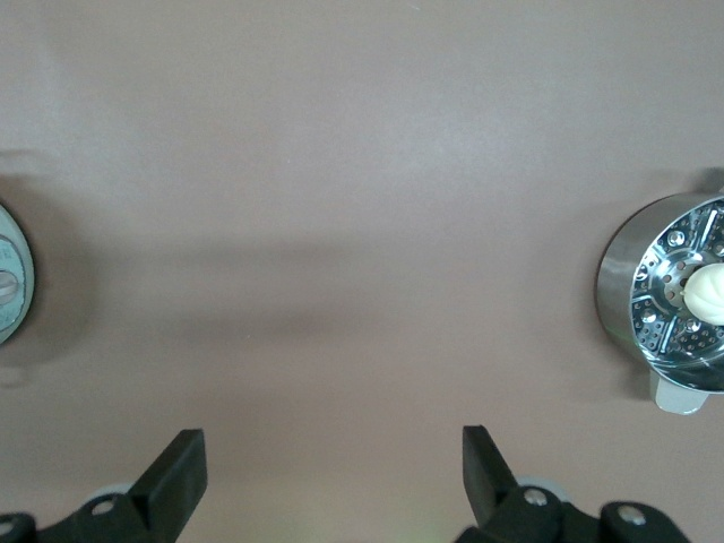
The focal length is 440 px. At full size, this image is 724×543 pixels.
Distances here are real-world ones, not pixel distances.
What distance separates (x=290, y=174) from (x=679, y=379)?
1.837 ft

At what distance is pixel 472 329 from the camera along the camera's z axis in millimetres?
594

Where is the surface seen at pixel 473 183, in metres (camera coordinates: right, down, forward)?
(0.138, -0.114, 0.555)

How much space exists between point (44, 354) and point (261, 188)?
0.397m

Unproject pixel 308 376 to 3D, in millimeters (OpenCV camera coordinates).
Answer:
(-79, 144, 614)

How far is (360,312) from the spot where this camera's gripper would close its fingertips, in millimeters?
429

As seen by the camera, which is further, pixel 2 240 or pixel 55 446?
pixel 55 446

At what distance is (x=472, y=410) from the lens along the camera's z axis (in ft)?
2.030

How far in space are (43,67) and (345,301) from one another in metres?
0.477

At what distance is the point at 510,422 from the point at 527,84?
0.453 m

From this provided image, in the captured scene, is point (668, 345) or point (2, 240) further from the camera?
point (668, 345)

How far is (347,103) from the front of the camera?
21.22 inches

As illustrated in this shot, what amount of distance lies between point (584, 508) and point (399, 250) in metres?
0.480

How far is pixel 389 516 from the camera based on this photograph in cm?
65.7

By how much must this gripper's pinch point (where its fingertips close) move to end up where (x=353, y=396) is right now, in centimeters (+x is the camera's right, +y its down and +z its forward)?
(-0.5, 11.4, 45.4)

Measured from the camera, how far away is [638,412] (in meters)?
0.614

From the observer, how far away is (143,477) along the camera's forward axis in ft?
0.383

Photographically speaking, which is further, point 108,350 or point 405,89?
point 108,350

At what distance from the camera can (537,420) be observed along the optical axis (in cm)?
62.0

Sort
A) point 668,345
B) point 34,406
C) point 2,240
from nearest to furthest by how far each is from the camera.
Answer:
point 2,240, point 668,345, point 34,406

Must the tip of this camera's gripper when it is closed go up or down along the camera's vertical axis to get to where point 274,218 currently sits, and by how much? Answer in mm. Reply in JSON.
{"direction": "up", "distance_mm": 130}

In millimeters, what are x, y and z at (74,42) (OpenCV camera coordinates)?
(-356, -283, 531)

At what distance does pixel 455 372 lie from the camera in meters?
0.608

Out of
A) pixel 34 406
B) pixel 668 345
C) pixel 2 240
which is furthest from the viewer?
pixel 34 406

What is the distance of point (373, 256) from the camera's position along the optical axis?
1.892 ft

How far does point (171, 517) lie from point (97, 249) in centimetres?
56.0

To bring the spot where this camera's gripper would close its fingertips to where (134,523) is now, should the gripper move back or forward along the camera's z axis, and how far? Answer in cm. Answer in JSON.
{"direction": "back", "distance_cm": 6.7}
